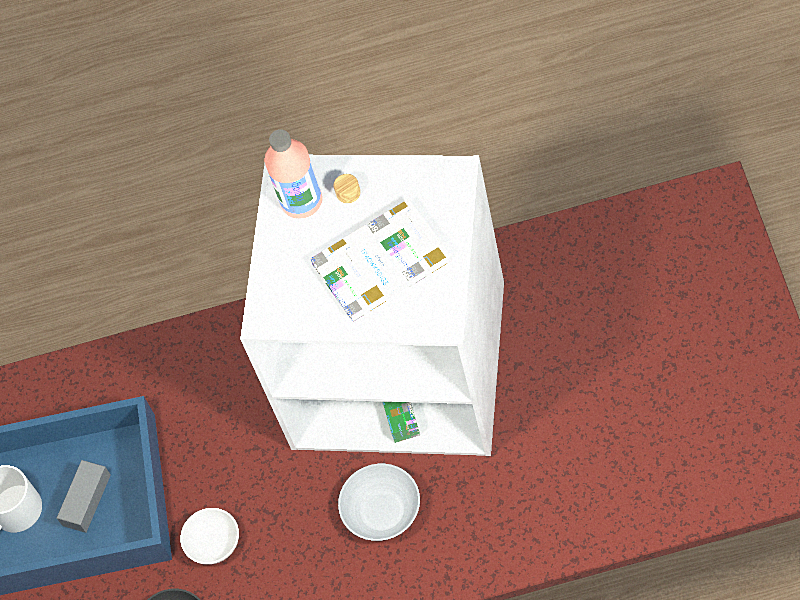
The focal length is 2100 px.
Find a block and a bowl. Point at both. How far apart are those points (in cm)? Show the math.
Block: at (83, 496), depth ≈ 338.9 cm
Bowl: at (379, 502), depth ≈ 335.4 cm
Offset across the image ≈ 47.7 cm
Depth offset = 338.9 - 335.4 = 3.5 cm
Straight-line distance = sqrt(offset across the image^2 + depth offset^2) = sqrt(47.7^2 + 3.5^2) = 47.8 cm
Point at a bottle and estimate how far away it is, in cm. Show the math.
Position in the image: (292, 176)
Edge pixels: (271, 180), (312, 166)
Size in the image = sqrt((312 - 271)^2 + (180 - 166)^2) = 43 px
True size ≈ 6.2 cm
Depth = focal length * true size / size in the image = 2100 * 6.2 / 43 = 302.8 cm
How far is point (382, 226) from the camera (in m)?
3.091
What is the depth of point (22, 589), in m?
3.367
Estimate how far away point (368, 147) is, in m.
4.739
